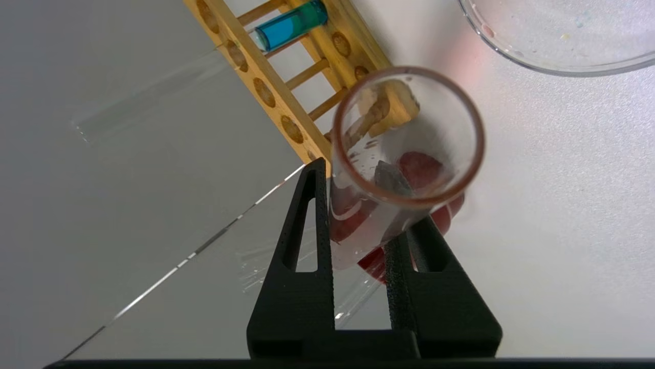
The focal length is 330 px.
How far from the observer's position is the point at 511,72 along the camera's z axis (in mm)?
179

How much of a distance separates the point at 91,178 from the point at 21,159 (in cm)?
6.3

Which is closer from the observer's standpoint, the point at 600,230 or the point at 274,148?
the point at 600,230

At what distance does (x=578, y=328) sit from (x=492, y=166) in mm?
170

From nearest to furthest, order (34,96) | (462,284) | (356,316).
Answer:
1. (462,284)
2. (34,96)
3. (356,316)

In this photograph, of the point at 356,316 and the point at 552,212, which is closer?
the point at 552,212

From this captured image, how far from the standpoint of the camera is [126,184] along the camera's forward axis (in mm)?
371

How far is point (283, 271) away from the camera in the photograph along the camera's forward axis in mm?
83

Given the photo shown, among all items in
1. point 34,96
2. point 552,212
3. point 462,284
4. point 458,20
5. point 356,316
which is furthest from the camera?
point 356,316

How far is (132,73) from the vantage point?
0.379 m

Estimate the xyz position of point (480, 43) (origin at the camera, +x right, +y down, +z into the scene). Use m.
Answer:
(0.086, -0.076, 0.182)

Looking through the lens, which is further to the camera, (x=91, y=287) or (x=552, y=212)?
(x=91, y=287)

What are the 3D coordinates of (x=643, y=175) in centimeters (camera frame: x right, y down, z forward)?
(16.0, -0.4, 16.4)

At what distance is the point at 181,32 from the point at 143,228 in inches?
9.44

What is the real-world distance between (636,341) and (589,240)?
102mm

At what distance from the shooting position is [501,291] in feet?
1.069

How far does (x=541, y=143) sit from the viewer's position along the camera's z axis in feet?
0.632

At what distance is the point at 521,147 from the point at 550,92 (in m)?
0.042

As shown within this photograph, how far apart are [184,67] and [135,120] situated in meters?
0.086

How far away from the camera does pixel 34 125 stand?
1.119 feet

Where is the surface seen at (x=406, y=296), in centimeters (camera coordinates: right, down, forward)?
(1.9, 2.7, 7.8)

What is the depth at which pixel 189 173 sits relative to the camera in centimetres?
39.6

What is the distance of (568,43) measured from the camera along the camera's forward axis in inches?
5.92
